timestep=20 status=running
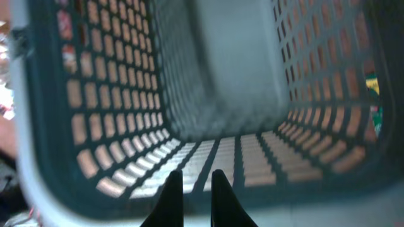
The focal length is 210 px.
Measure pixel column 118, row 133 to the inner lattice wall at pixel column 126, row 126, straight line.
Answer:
The distance is about 2.0 cm.
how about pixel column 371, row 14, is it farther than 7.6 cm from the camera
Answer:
yes
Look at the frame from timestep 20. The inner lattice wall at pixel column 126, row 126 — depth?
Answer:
Around 27.5 cm.
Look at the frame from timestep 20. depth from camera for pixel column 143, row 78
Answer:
It's roughly 34.5 cm from the lens.
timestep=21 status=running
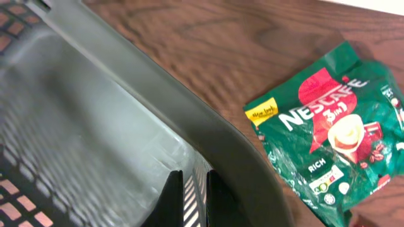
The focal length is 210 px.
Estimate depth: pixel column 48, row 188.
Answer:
Somewhere near 31.7 cm.
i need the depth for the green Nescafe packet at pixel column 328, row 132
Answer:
It's roughly 28.5 cm from the lens.
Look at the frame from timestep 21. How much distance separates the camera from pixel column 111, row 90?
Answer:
It's roughly 31.8 cm from the lens.
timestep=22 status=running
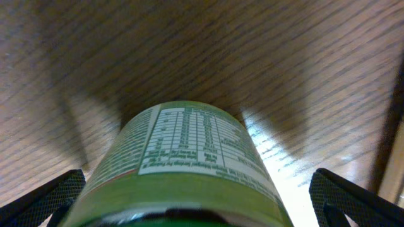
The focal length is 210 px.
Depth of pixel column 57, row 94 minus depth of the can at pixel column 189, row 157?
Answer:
3.4 cm, approximately.
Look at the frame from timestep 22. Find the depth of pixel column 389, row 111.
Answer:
It's 9.7 cm away.
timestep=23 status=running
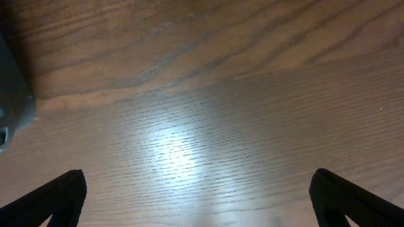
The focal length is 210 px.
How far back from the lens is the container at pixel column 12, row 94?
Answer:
It's about 19.1 cm away.
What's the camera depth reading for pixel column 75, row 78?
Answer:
Looks like 21.0 cm.
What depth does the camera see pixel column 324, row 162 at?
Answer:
22.3 cm from the camera.
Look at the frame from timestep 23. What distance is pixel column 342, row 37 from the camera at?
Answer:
About 17.9 cm from the camera.
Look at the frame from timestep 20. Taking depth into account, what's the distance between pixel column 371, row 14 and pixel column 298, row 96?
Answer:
Straight line: 16.7 cm.
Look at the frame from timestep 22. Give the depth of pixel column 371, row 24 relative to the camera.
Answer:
8.2 cm, roughly.
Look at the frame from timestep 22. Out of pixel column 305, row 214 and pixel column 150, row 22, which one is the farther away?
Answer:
I'd go with pixel column 305, row 214.
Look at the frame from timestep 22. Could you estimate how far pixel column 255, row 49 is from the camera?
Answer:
Its depth is about 8.4 cm.
